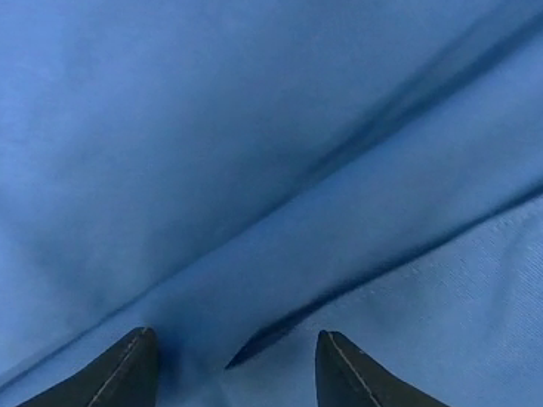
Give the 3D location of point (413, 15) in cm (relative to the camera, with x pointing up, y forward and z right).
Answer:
(4.6, 15.0, 3.5)

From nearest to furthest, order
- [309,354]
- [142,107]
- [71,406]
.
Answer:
1. [71,406]
2. [142,107]
3. [309,354]

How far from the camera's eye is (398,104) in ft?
0.504

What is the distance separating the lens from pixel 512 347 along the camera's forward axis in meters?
0.175

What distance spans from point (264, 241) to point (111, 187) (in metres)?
0.041

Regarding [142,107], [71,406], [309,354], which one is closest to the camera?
[71,406]

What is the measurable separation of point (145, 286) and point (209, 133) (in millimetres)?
43

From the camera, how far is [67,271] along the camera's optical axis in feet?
0.481

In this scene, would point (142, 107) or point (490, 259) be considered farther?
point (490, 259)

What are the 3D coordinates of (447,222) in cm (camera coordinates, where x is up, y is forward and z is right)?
(-0.6, 16.4, 4.8)

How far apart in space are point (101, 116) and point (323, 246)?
0.066 meters

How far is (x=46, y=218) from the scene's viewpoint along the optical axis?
143 mm

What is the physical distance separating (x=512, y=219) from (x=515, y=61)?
4.2cm

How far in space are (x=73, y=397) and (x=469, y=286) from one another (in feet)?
0.385

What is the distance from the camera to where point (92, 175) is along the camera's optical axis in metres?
0.143

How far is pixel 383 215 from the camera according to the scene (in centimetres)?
15.9

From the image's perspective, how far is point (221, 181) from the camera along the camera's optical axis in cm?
14.9

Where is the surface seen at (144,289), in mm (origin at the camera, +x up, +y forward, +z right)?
(-23, 151, -34)

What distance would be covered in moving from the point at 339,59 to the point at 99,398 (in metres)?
0.099

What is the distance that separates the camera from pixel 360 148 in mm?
154

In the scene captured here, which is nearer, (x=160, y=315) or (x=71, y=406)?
(x=71, y=406)

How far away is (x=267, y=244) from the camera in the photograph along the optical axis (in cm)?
15.3
